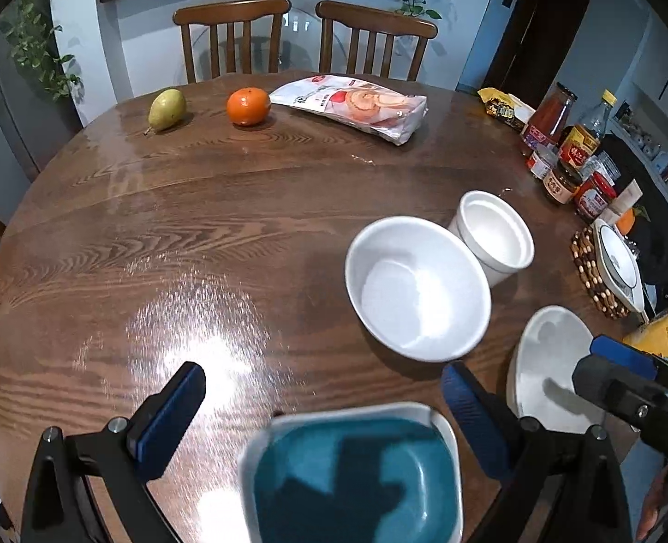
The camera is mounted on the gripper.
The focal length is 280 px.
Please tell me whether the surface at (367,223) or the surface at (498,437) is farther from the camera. The surface at (367,223) sits farther back.
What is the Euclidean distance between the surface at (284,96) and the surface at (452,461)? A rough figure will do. Looks like 48 cm.
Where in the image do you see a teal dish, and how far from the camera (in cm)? (354,499), 15 cm
